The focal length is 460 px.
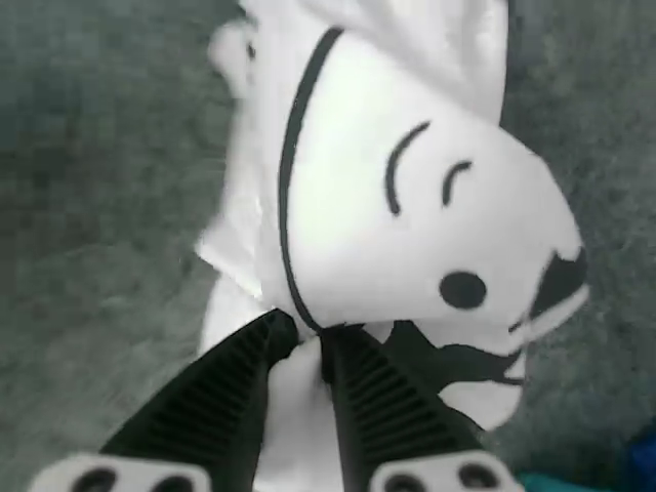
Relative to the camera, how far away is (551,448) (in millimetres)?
209

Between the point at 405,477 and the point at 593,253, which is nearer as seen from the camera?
the point at 405,477

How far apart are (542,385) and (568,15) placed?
146mm

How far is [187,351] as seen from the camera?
0.617ft

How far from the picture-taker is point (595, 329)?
0.641 feet

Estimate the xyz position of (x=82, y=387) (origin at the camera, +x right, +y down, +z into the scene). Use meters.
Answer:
(-0.104, 0.058, 0.190)

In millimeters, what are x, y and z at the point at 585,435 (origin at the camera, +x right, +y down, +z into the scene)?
(111, 85, 208)

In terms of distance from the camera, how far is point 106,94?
16.0cm

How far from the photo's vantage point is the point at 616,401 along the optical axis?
0.205 m

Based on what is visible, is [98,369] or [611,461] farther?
[611,461]

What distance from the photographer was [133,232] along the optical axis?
6.85 inches

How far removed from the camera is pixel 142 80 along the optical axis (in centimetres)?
16.0

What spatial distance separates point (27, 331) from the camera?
0.597 feet

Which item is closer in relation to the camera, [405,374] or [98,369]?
[405,374]

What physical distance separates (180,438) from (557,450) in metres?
0.189

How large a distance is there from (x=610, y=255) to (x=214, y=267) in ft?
0.517

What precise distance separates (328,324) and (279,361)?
1.7 centimetres

